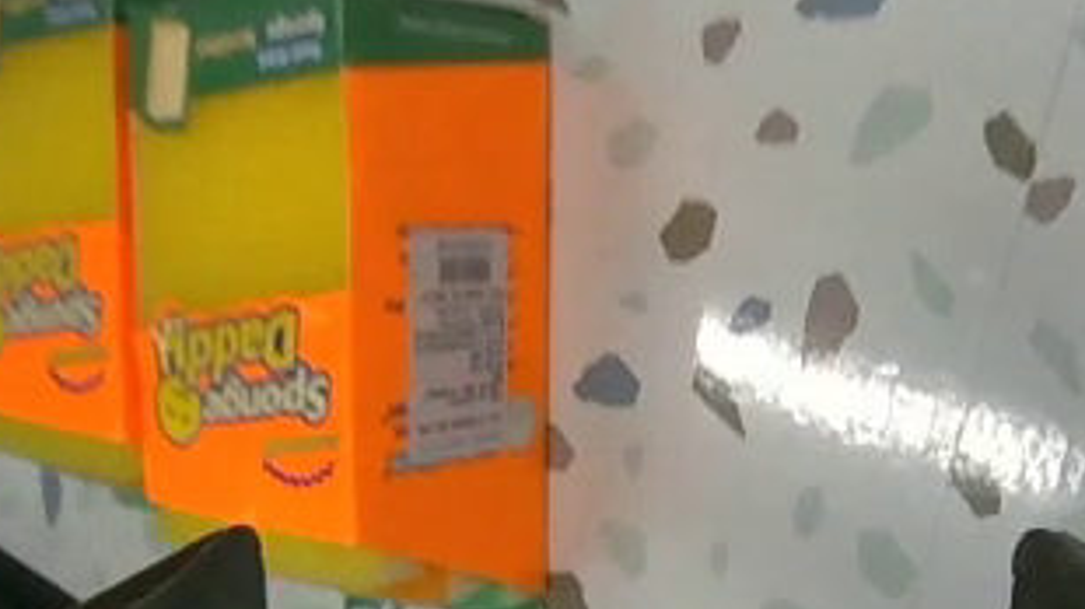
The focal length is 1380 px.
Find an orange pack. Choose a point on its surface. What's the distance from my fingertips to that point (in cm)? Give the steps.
Where the fingertips would meet: pixel (634, 562), depth ≈ 14.9 cm
Orange pack: pixel (344, 145), depth ≈ 27.2 cm
Forward = object depth − fingertip depth = 27.2 − 14.9 = 12.3 cm
Right of the fingertips ≈ -5.9 cm
Down from the fingertips ≈ -6.7 cm
Total distance = √(forward² + right² + down²) = √(12.3² + (-5.9)² + (-6.7)²) = 15.2 cm
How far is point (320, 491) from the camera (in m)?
0.29
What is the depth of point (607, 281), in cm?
32.1
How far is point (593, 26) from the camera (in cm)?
31.6
